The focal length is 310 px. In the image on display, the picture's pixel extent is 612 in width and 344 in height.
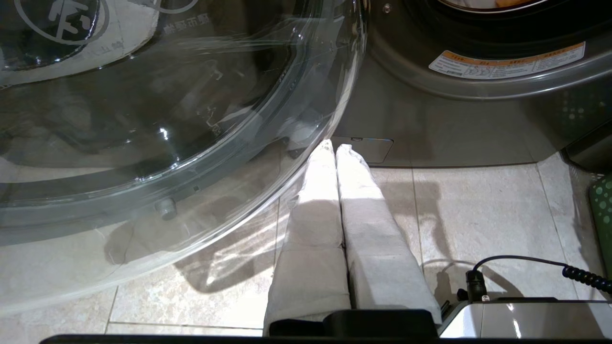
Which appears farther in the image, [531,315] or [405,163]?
[405,163]

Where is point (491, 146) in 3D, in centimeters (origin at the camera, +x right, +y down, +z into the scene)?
(42.1, -6.5, 69.8)

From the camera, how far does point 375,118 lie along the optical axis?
1.977 feet

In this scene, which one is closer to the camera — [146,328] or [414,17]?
[414,17]

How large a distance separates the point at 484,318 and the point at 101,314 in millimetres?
726

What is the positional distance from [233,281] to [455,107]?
0.569 metres

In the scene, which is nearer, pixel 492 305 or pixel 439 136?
pixel 492 305

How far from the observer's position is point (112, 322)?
0.655 m

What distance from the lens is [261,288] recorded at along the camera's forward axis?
679mm

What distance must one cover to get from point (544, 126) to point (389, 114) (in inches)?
13.33

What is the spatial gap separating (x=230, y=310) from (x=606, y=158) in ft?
3.081

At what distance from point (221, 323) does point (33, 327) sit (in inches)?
15.37

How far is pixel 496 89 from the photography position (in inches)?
21.12

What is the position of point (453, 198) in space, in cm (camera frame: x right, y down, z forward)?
(36.8, 5.6, 76.7)

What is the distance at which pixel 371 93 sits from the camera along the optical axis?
0.541 m

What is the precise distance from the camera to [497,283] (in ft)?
2.240

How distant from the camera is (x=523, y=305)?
1.447 feet

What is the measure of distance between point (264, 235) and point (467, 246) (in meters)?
0.470

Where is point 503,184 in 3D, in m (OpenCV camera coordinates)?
(0.504, 0.022, 0.783)

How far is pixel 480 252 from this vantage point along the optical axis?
27.99 inches

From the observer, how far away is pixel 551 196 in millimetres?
768
